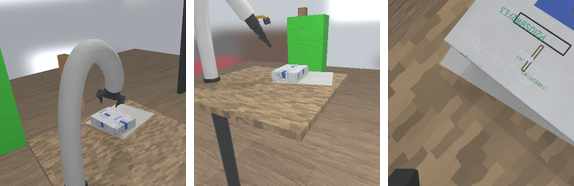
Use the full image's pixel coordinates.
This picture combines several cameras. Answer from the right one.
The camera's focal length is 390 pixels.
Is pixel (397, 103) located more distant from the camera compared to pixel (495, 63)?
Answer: Yep.
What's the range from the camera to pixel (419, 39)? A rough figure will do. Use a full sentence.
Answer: Pixel (419, 39) lies at roughly 39 cm from the camera.
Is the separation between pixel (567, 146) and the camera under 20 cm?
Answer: Nope.
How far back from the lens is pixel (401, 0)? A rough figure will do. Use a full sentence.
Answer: Looking through the camera, pixel (401, 0) is about 167 cm away.
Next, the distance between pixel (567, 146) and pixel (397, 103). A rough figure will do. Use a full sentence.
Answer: Measured in 3D, the distance from pixel (567, 146) to pixel (397, 103) is 17 cm.
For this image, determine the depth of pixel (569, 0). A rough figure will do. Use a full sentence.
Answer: The distance from the camera to pixel (569, 0) is 27 cm.
